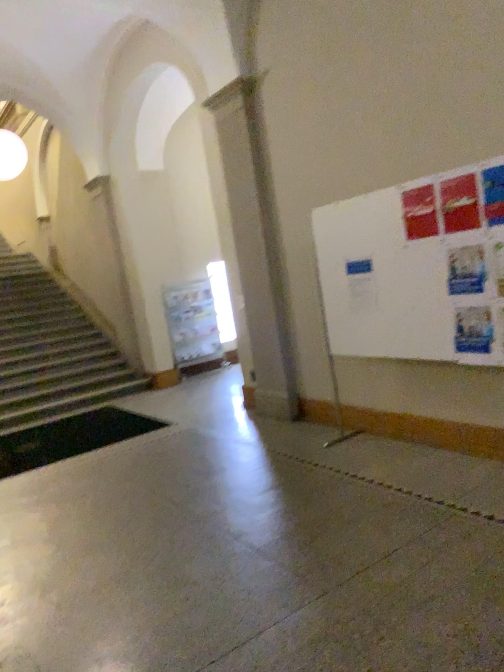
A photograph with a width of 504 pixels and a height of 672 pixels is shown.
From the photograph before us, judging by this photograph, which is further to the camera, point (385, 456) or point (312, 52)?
point (312, 52)

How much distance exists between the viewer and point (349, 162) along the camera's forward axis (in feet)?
14.7

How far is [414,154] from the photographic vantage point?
3953 mm

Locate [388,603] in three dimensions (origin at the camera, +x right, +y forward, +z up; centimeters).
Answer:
(59, 237, -117)

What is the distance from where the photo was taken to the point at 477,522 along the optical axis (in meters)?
2.92

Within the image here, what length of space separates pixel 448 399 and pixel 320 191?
6.69 ft

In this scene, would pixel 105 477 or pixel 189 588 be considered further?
pixel 105 477

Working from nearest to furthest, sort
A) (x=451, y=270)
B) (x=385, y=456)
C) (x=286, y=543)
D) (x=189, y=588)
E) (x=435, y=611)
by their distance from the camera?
(x=435, y=611) < (x=189, y=588) < (x=286, y=543) < (x=451, y=270) < (x=385, y=456)

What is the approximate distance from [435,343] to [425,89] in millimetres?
1729

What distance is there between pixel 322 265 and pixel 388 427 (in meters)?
1.44

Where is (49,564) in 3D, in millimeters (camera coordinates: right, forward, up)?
(-1146, 3174, -1344)

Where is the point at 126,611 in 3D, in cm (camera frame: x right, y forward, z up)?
(-59, 261, -133)

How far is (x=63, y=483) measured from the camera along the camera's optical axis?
4.49 meters

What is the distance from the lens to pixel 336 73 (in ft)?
14.4

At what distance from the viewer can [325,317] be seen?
4680mm

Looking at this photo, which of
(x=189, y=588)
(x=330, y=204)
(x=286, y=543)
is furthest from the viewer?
(x=330, y=204)

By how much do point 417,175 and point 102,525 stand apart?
10.5 ft

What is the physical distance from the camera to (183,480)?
4.18 m

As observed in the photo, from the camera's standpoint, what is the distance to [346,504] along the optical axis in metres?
3.37

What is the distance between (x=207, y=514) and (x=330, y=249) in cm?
225

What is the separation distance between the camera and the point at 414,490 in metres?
3.40

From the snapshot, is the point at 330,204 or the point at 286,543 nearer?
the point at 286,543

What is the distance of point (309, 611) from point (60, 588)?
53.1 inches
